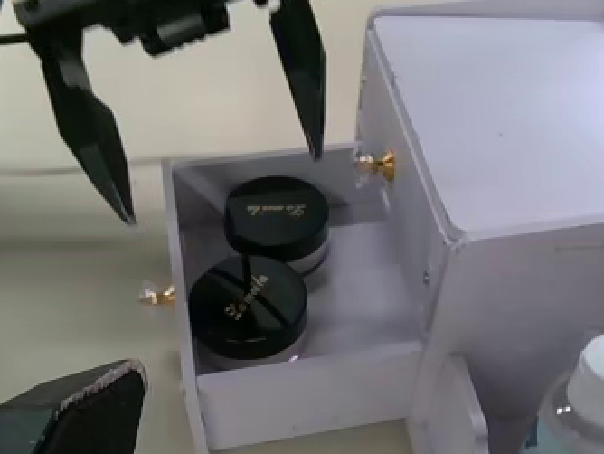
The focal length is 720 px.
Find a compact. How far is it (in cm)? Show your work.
Pixel: (277, 214)
Endpoints: (228, 202), (327, 236)
Span in pixels = √((327 − 228)² + (236 − 202)²) = 105 px
Physical span ≈ 5.2 cm
Depth = focal length × physical span ÷ span in pixels = 720 × 5.2 ÷ 105 = 35.7 cm
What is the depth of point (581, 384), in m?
0.212
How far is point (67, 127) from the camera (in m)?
0.296
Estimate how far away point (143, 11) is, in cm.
28.1
